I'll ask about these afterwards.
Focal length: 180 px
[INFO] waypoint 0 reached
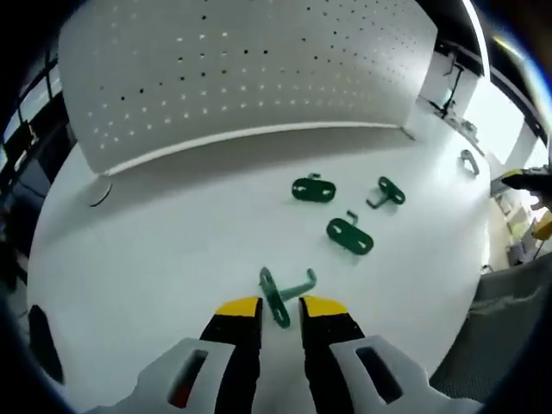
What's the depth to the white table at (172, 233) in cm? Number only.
14.7
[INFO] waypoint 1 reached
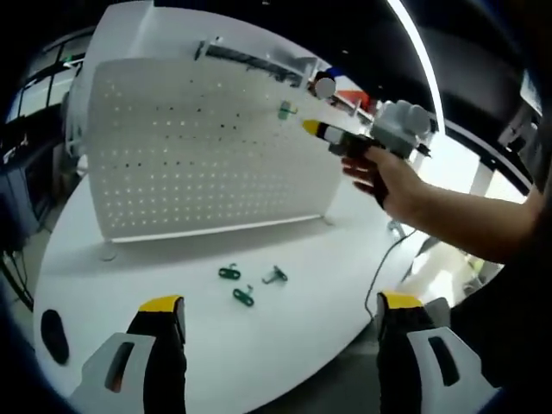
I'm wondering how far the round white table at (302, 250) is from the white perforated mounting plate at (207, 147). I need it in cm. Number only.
34.5
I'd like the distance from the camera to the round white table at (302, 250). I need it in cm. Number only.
48.2
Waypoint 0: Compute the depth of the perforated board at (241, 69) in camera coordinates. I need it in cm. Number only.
17.4
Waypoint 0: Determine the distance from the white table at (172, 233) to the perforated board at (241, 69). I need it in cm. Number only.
20.4
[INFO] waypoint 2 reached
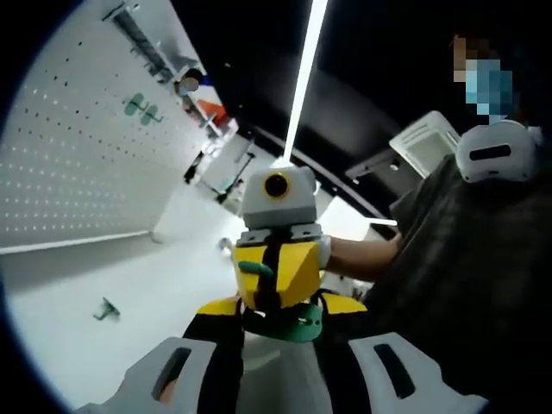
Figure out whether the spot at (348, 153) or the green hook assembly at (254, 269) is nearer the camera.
green hook assembly at (254, 269)
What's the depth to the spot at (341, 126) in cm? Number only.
283.7
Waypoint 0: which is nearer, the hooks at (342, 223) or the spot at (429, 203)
hooks at (342, 223)
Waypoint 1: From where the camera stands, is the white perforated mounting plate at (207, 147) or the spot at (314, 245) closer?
white perforated mounting plate at (207, 147)
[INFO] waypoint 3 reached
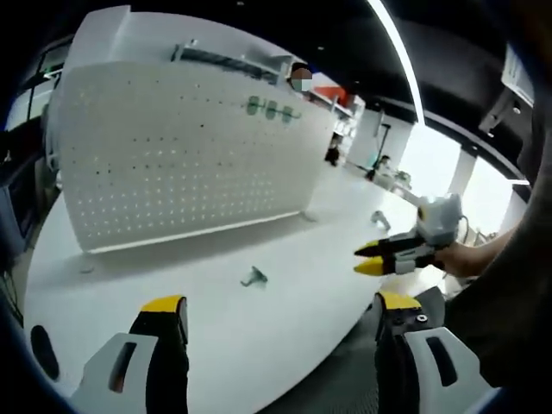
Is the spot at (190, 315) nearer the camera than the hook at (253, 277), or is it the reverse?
spot at (190, 315)
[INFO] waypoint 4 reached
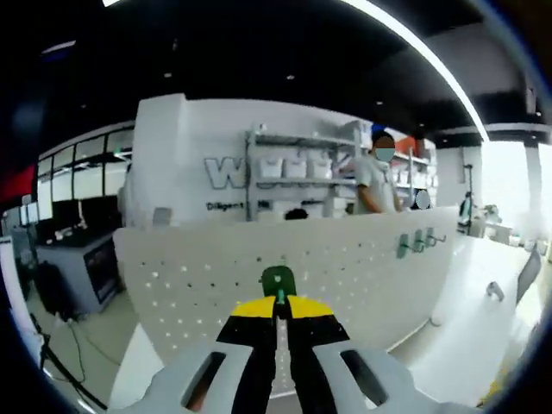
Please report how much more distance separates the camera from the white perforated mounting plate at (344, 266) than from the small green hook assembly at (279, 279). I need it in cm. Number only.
9.2
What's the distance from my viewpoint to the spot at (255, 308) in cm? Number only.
8.7
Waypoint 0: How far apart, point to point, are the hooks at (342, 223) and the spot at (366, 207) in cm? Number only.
6.3
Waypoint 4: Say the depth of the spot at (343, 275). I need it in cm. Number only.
21.8
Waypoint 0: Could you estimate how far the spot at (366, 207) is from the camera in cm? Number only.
19.1
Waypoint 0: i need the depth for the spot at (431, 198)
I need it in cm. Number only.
22.3
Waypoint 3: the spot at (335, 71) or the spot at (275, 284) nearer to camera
spot at (275, 284)
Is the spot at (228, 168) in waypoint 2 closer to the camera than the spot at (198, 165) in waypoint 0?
no
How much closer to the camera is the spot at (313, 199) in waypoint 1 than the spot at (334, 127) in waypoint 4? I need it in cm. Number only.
225.7
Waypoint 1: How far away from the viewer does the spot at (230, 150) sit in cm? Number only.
35.1
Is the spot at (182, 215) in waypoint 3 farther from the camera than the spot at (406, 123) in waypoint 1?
yes
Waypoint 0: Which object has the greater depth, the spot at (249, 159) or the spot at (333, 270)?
spot at (249, 159)
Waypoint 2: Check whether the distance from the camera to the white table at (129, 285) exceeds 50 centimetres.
no
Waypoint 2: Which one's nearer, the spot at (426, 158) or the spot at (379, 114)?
spot at (426, 158)
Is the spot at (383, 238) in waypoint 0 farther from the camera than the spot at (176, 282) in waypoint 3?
no
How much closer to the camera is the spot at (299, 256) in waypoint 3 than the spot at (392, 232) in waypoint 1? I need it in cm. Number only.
30.7
